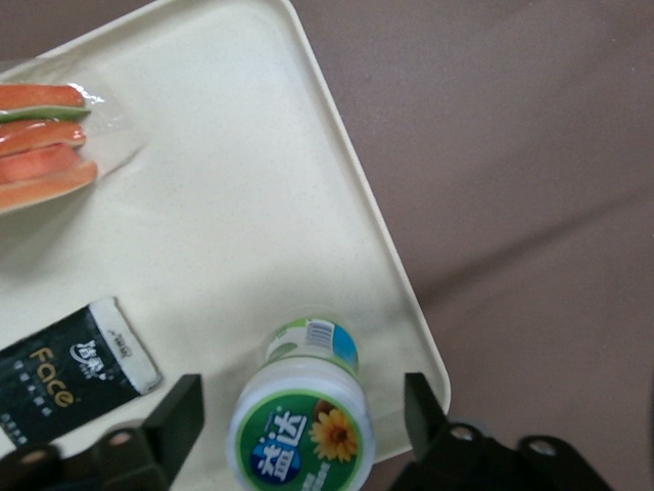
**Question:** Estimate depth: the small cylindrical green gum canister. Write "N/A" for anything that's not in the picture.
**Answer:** 14.0 cm

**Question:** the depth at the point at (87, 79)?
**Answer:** 20.6 cm

